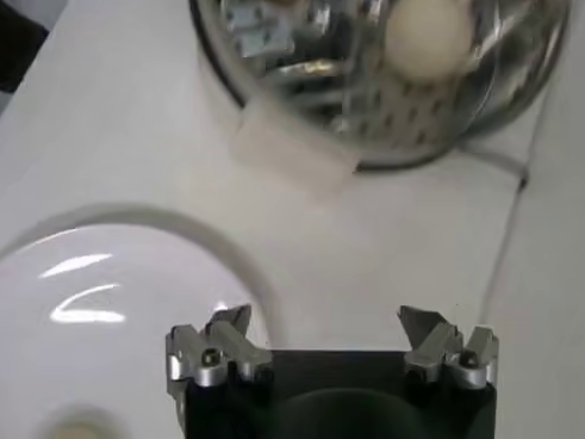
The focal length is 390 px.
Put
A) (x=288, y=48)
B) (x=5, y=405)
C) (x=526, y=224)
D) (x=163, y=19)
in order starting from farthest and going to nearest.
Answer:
(x=526, y=224) → (x=163, y=19) → (x=5, y=405) → (x=288, y=48)

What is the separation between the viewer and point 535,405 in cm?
49.0

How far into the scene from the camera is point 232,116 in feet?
1.49

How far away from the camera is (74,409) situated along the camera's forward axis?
391 millimetres

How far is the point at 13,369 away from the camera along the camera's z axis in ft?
1.26

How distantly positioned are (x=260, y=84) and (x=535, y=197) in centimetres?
42.3

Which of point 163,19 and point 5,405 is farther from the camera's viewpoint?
point 163,19

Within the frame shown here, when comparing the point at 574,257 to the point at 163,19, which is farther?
the point at 574,257

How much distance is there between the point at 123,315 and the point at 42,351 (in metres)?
0.08

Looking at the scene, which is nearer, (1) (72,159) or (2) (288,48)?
(2) (288,48)

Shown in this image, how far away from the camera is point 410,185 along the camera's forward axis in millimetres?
486

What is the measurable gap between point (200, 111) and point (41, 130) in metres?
0.16

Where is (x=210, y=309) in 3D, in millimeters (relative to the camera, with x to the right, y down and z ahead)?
(-88, 97, 423)

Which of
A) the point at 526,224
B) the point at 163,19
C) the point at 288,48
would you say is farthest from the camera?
the point at 526,224

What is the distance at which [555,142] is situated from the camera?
0.54 m

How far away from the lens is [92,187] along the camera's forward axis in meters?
0.42

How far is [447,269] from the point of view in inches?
19.10

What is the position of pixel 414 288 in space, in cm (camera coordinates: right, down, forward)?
(15.0, 8.4, 47.4)

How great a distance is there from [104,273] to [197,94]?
21.8 centimetres

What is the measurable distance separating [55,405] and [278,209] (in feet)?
0.97

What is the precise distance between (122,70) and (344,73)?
25.7 centimetres

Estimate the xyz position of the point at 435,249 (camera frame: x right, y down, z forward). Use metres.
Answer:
(0.181, 0.038, 0.484)

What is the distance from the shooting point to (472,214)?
1.638ft
